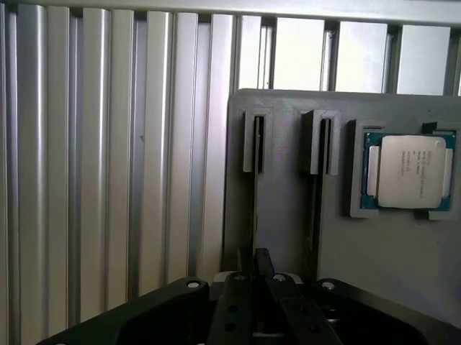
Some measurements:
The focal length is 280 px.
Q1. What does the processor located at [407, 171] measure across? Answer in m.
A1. Something like 0.051 m.

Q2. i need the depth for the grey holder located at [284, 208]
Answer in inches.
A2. It's roughly 7.1 in from the lens.

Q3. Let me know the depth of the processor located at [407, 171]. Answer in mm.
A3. Approximately 163 mm.

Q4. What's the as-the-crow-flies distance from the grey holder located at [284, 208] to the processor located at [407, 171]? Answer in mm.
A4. 74 mm or so.

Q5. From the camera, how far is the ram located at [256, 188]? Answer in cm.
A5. Close to 16.9 cm.

